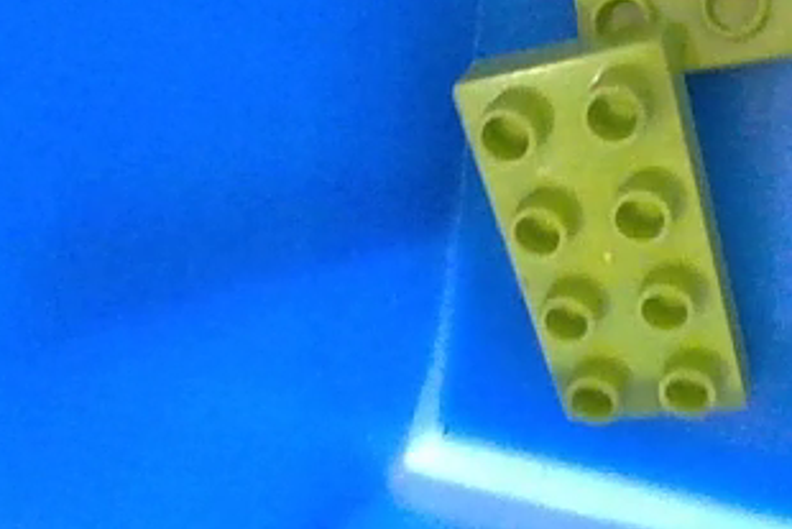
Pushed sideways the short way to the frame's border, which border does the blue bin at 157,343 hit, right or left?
left
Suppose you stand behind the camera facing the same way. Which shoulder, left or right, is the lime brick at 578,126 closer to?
right
